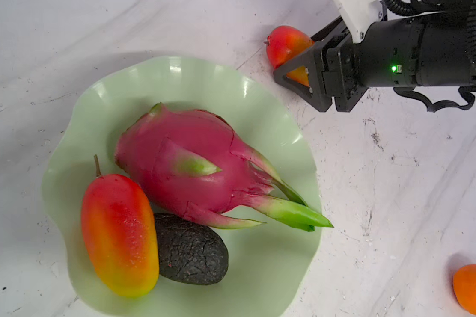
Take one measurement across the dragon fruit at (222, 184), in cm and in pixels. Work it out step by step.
Real span ≈ 7.3 cm
Edges: (190, 220), (254, 150)
Span in the image = √((254 - 190)² + (220 - 150)²) = 95 px
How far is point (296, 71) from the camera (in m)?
0.341
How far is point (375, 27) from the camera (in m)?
0.273
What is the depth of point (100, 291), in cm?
19.7
